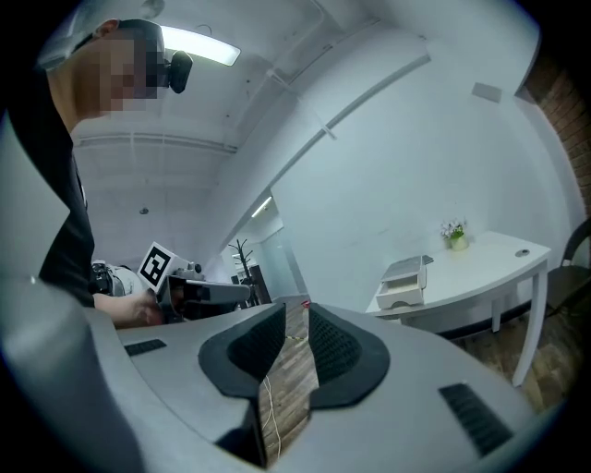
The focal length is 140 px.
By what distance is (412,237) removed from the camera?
832 mm

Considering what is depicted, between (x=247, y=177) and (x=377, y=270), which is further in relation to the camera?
(x=247, y=177)

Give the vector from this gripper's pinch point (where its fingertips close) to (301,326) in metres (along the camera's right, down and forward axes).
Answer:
(0.097, 1.512, 2.029)

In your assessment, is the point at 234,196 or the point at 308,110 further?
the point at 234,196

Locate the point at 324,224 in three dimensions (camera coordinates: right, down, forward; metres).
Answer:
(0.275, -0.110, 1.331)

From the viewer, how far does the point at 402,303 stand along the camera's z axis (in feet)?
1.401

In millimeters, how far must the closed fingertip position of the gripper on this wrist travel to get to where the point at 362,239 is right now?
1137

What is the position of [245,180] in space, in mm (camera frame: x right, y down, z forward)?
(-867, -930, 2195)

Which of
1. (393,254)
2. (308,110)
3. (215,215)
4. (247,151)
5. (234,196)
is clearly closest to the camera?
(393,254)

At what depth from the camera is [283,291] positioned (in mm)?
4872

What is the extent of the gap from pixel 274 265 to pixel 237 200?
3.117 m

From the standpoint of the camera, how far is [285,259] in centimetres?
454.0

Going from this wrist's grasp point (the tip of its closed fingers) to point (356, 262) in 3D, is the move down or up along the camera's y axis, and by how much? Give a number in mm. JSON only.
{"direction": "down", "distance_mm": 188}

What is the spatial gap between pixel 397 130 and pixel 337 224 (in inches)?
36.46

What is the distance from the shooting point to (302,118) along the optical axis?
1289 millimetres

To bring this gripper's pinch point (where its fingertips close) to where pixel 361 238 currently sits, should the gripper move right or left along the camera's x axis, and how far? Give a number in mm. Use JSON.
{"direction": "right", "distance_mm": 553}

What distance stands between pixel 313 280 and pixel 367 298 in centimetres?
59.8

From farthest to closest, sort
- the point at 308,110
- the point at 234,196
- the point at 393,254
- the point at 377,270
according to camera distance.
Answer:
the point at 234,196, the point at 308,110, the point at 377,270, the point at 393,254

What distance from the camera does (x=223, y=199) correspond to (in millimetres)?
2909

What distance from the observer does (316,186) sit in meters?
1.339

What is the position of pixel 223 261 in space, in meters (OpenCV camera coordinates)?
(-2.397, 0.882, 4.270)

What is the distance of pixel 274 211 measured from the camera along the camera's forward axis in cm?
455.8

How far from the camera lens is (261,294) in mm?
2315

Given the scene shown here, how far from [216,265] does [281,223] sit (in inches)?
115.51

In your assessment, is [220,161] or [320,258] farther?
[220,161]

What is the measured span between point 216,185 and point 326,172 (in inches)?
122.79

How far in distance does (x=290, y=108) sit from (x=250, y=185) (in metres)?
1.241
